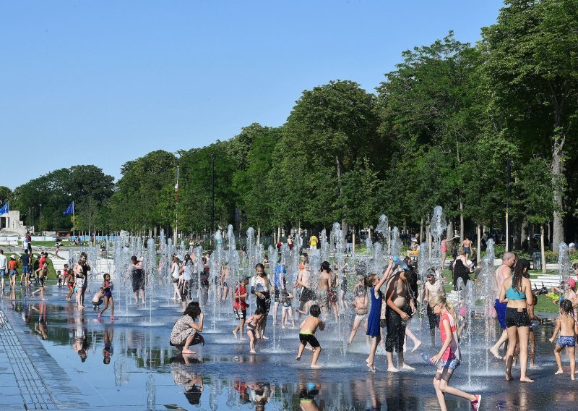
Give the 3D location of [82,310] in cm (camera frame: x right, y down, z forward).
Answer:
(-578, 294, 2422)

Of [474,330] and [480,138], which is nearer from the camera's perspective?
[474,330]

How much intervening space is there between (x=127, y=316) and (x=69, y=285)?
23.8 ft

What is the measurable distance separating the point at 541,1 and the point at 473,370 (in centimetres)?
3631

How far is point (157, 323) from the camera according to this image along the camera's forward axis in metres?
21.3

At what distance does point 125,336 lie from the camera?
699 inches

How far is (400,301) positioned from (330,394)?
2.39m

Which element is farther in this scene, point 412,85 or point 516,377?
point 412,85

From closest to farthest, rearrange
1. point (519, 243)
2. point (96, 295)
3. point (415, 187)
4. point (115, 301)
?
point (96, 295)
point (115, 301)
point (519, 243)
point (415, 187)

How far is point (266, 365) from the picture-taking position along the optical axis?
13.7 metres

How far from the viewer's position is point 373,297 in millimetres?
13242

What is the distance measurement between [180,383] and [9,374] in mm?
2516

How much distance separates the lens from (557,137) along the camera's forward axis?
44.7 metres

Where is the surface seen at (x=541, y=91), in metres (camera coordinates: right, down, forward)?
(13.49, -6.08, 46.31)

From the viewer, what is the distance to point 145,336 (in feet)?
58.7

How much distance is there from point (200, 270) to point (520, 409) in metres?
16.1

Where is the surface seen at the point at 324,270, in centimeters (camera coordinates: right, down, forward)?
(75, 138, 1847)

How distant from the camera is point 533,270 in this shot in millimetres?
38219

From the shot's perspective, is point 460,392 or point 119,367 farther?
point 119,367

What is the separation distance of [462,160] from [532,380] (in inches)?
1889

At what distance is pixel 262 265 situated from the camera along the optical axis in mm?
16797

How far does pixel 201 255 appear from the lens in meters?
27.3

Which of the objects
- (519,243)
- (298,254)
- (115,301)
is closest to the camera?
(115,301)
